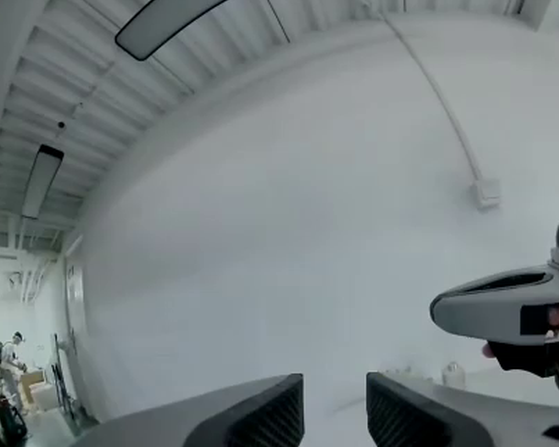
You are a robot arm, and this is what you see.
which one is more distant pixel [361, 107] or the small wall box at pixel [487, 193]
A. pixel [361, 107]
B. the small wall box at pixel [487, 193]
A.

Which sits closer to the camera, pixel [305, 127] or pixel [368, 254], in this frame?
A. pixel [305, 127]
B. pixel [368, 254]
B.

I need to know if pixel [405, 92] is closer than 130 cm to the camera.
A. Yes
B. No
A.

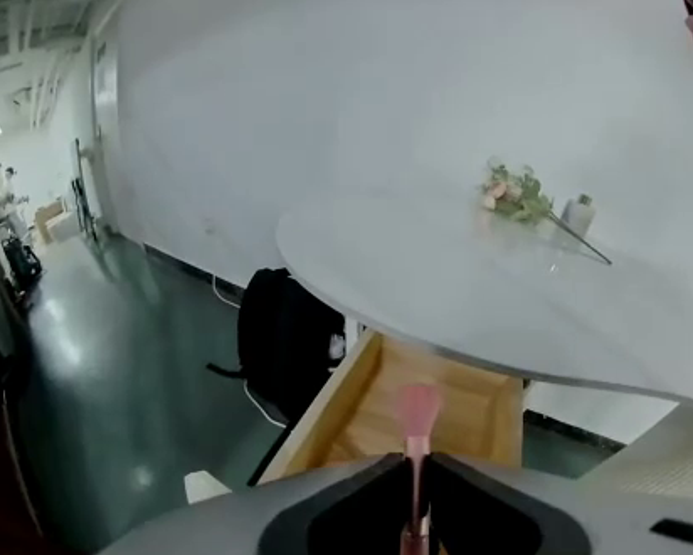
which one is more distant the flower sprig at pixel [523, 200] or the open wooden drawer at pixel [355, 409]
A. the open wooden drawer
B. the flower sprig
B.

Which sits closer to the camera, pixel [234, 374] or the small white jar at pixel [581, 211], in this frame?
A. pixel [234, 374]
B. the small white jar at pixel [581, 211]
B.

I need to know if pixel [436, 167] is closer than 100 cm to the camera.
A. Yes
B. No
A.

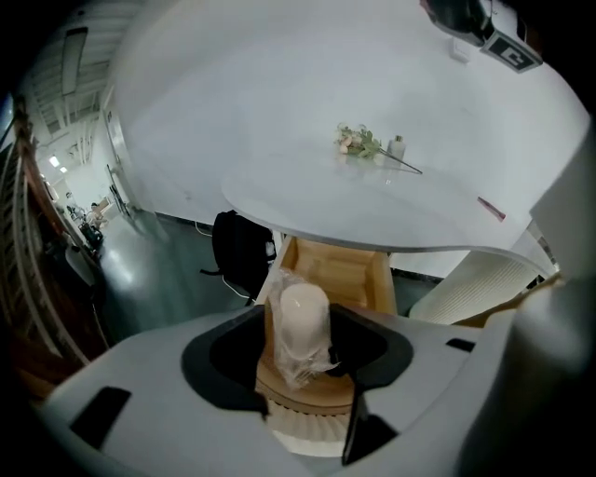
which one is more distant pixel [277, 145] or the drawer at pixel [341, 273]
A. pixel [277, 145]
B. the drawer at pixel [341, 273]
A.

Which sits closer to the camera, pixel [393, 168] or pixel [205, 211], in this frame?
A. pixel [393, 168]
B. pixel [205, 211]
A.

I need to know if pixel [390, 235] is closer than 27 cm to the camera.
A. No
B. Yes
B.

